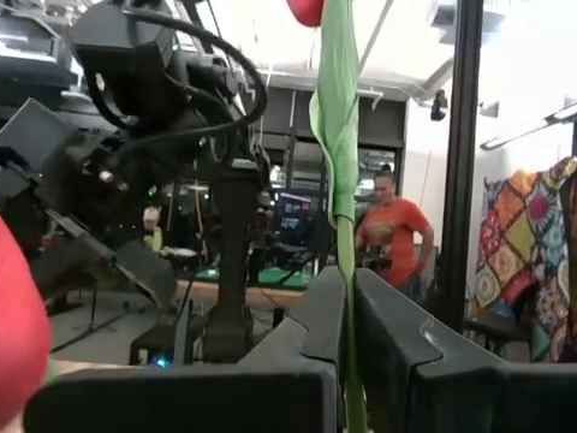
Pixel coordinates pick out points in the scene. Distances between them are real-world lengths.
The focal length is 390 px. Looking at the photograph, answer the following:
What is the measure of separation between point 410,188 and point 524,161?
1.408 m

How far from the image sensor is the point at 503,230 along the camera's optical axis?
9.963ft

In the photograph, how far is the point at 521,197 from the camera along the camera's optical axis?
112.37 inches

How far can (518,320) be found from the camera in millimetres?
2723

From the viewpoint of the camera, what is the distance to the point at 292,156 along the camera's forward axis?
16.826 ft

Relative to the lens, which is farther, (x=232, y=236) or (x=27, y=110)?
(x=232, y=236)

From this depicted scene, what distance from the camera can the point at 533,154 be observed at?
3922 mm

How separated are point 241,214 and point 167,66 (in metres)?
0.342

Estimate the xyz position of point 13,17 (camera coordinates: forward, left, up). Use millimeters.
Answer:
(3613, 2439, 1771)

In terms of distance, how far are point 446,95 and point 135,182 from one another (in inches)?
198.62

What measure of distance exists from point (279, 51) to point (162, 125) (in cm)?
426.4

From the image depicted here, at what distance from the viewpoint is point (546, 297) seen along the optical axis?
2.446 m

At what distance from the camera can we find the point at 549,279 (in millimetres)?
2438

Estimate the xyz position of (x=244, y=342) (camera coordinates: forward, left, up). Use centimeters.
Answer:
(61.1, 6.8, -19.6)

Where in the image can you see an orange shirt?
[393,241]

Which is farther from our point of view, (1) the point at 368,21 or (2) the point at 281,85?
(2) the point at 281,85

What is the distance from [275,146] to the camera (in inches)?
199.99
